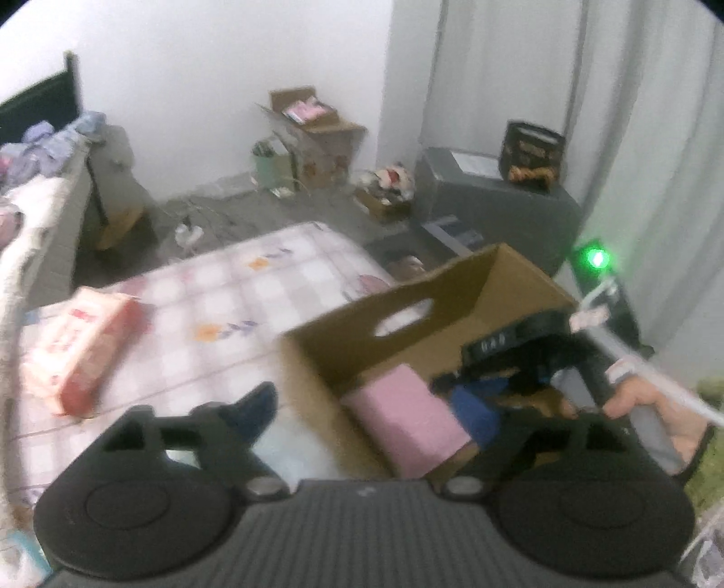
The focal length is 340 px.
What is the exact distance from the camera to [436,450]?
0.28 metres

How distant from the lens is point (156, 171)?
1.39 meters

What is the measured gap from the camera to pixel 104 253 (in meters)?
1.10

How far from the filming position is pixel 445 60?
1.18 m

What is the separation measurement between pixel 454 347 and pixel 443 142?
1.32m

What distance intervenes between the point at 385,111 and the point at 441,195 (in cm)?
66.3

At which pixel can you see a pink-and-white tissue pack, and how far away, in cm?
[81, 348], 28.3 cm

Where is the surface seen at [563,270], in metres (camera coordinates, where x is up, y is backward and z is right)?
(0.154, -1.150, 0.777)

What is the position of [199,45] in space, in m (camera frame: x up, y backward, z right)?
(1.256, -1.074, -0.790)

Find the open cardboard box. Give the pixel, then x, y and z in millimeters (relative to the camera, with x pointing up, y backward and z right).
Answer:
(407, 299), at (10, -330, 41)

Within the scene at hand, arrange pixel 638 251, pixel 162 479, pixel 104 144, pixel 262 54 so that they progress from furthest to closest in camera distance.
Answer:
pixel 262 54 → pixel 104 144 → pixel 638 251 → pixel 162 479

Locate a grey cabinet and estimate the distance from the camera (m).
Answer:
[492,203], 0.959 m

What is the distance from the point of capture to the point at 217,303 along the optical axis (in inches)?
16.56

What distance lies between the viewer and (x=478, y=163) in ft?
3.49

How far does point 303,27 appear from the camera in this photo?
1265mm

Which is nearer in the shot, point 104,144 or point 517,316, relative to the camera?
point 517,316

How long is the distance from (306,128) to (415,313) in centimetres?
134.1

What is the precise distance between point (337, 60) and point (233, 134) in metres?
0.66

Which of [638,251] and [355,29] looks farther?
[355,29]

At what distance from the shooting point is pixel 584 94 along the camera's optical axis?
815 mm
